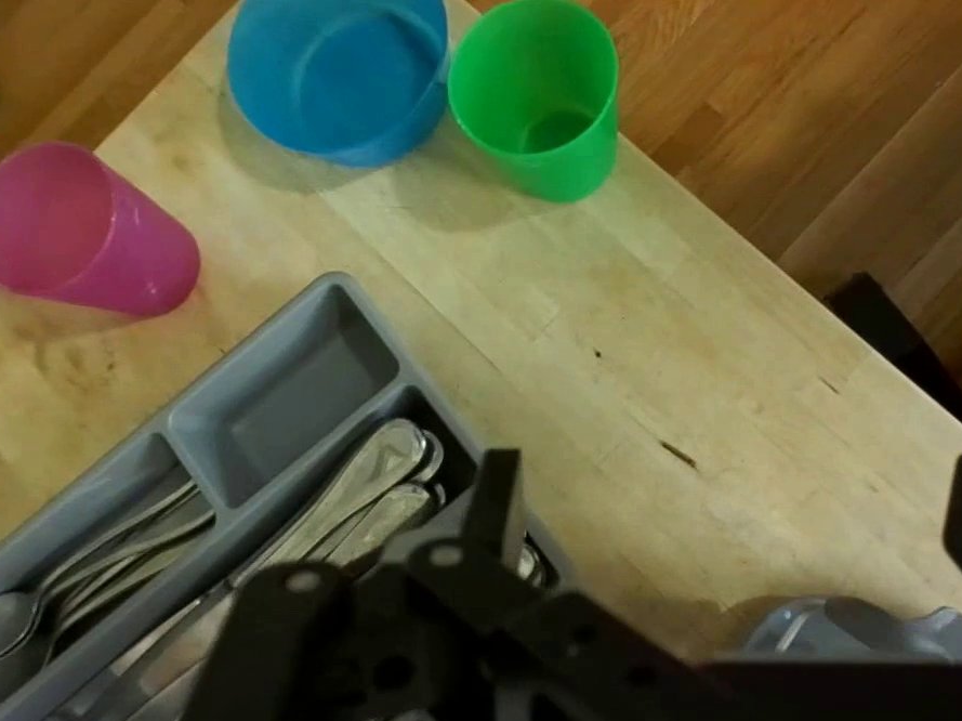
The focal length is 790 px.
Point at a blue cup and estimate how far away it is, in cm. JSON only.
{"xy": [338, 61], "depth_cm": 45.9}
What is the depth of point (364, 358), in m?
0.42
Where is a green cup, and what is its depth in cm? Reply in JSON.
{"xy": [535, 68], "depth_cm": 39.2}
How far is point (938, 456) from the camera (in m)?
0.38
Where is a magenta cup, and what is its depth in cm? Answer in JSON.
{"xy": [78, 241], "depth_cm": 37.4}
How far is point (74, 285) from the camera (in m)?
0.37
